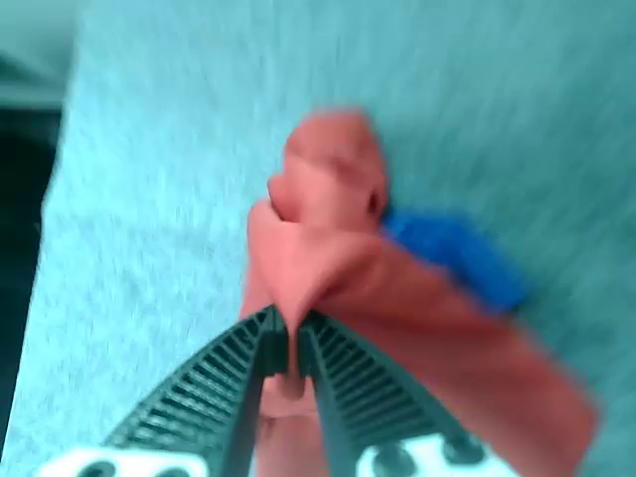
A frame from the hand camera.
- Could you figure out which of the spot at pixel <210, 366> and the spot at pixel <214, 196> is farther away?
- The spot at pixel <214, 196>.
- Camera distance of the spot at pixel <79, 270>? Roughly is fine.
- Estimated at 37 centimeters.
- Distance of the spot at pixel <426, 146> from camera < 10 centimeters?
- no
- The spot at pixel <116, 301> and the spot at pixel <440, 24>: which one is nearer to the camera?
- The spot at pixel <440, 24> is nearer.
